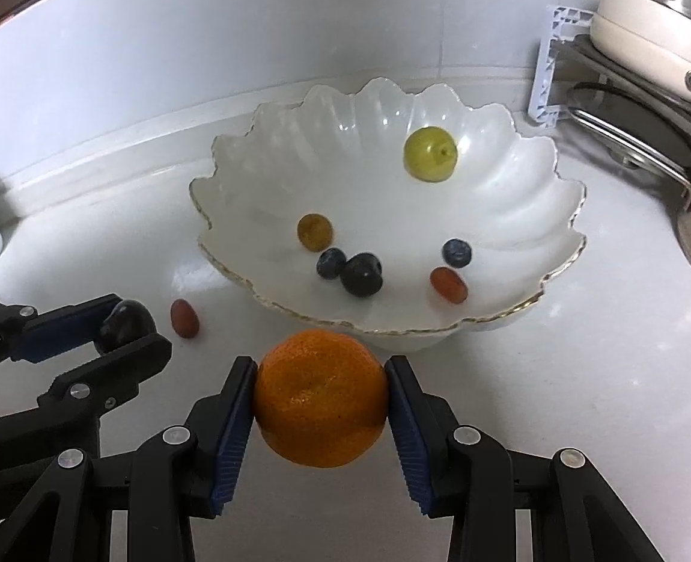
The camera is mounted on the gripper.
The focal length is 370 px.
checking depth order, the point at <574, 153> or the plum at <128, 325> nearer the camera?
The plum at <128, 325>
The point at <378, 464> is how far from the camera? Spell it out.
One hundred eighty-seven millimetres
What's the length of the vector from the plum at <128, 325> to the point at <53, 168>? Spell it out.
Three hundred seventy-four millimetres
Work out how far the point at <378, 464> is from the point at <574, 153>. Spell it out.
Four hundred twelve millimetres
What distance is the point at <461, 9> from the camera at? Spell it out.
Three hundred twenty-nine millimetres
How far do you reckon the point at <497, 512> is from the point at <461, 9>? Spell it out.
Four hundred sixty-one millimetres
